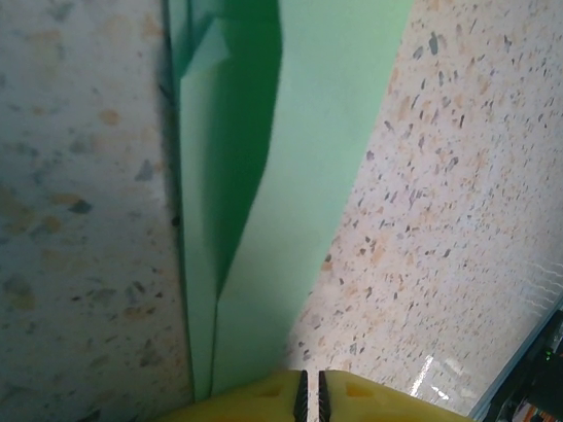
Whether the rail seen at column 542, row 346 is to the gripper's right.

Yes.

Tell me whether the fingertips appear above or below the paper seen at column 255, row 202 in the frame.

Below.

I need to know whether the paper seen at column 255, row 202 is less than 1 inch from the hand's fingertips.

No.

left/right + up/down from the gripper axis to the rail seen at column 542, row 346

257 millimeters to the right and 231 millimeters down.

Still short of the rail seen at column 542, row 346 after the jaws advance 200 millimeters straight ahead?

Yes.

